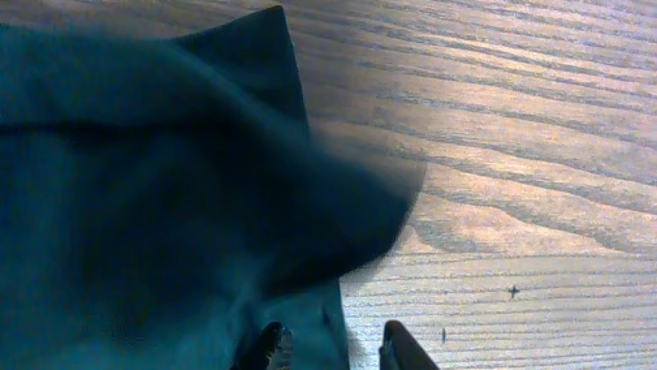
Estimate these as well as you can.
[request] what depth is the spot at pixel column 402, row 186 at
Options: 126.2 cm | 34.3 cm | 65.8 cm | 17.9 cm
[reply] 17.9 cm
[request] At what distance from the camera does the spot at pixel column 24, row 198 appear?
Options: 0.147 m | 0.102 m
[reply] 0.147 m
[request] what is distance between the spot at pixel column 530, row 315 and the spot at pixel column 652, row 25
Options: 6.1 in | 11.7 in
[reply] 6.1 in
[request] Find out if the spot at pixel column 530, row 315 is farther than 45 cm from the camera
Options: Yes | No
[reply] No
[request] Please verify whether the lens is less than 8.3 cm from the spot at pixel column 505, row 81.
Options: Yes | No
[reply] No
